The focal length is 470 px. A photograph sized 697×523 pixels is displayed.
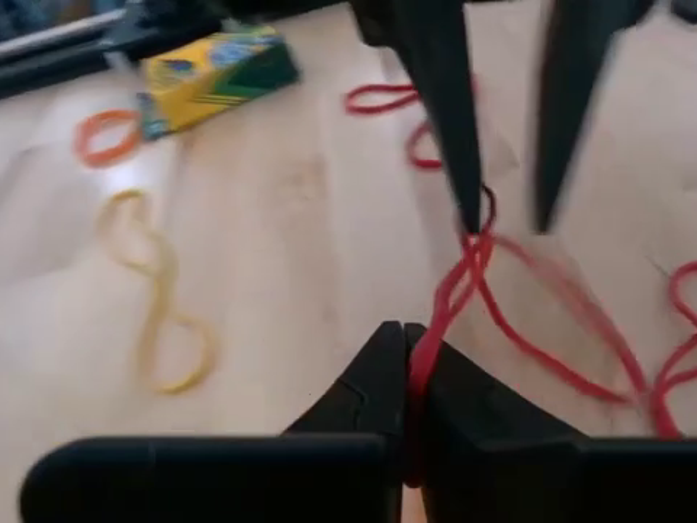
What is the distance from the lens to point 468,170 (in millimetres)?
110

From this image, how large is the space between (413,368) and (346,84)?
26.6cm

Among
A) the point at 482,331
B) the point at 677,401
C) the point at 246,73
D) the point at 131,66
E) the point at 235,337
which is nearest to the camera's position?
the point at 677,401

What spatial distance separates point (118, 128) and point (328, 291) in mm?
246

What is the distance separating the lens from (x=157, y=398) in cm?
17.9

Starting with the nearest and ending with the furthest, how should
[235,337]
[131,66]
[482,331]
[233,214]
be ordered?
[482,331] → [235,337] → [233,214] → [131,66]

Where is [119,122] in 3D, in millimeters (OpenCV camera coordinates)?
(-170, -103, 354)

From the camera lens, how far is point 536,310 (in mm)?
166

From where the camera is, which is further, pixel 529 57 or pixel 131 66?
pixel 131 66

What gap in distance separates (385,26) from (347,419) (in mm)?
118

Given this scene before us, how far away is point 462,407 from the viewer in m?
0.07

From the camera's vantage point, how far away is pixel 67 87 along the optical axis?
0.43 m

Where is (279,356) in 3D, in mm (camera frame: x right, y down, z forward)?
(-26, 36, 179)

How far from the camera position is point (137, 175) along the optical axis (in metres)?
0.30

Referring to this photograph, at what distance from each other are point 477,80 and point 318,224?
0.14 meters

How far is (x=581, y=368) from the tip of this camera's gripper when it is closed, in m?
0.07

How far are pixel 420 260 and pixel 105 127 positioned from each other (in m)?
0.28

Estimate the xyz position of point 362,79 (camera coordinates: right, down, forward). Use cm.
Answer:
(0.9, -12.1, 31.2)

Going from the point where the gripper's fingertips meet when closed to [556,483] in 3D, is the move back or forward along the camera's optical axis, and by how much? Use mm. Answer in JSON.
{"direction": "back", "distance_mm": 71}

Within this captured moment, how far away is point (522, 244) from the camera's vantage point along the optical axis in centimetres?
18.8

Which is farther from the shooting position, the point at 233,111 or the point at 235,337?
the point at 233,111

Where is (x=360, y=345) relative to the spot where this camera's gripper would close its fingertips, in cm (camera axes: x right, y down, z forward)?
(-0.8, 1.1, 6.5)

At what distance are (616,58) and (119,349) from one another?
0.977 ft

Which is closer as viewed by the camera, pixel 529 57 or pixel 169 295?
pixel 169 295

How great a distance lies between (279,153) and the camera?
0.901 feet

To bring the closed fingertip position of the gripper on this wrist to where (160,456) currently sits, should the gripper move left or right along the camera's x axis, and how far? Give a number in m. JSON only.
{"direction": "left", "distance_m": 0.027}

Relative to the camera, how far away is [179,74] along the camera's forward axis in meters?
0.32
